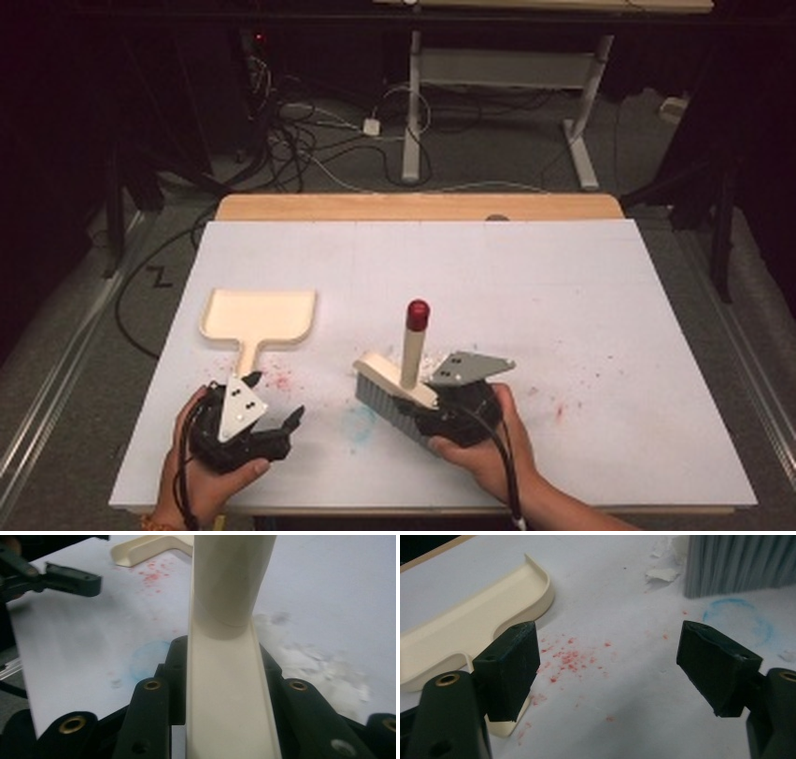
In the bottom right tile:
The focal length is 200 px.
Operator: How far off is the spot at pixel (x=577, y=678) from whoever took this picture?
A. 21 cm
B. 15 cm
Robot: B
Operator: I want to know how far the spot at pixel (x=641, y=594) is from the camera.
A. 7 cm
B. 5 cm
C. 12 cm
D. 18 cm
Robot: D
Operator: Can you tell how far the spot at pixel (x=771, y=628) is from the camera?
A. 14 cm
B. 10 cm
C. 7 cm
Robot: A
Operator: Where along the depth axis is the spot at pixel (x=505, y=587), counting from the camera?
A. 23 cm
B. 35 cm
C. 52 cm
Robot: A
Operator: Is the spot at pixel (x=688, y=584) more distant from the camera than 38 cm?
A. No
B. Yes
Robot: A
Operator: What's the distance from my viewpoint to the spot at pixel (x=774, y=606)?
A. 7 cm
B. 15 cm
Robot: B
